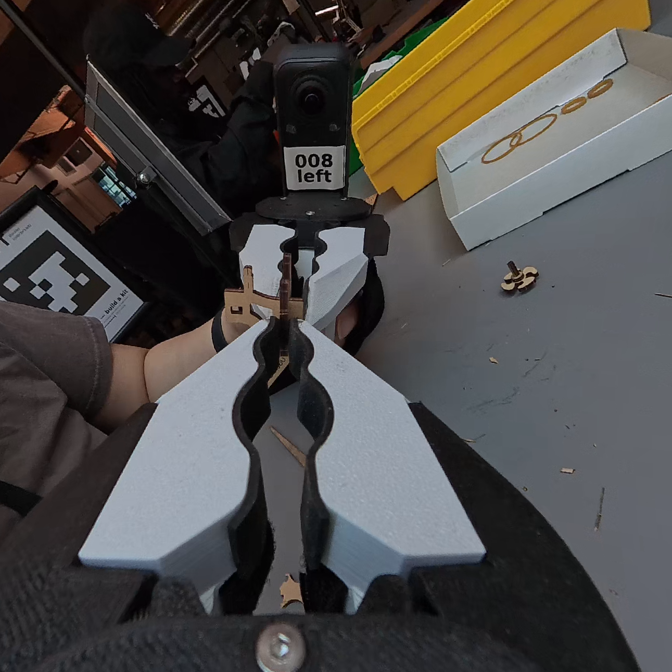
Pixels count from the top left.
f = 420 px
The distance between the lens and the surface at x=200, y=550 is 62 mm.
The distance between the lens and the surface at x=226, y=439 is 83 mm.
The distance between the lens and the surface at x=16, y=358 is 334 mm.
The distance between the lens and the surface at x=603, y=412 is 201 mm.
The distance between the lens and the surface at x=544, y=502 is 186 mm.
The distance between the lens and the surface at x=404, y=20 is 1719 mm.
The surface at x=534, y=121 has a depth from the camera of 462 mm.
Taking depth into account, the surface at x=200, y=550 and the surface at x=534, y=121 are 516 mm apart.
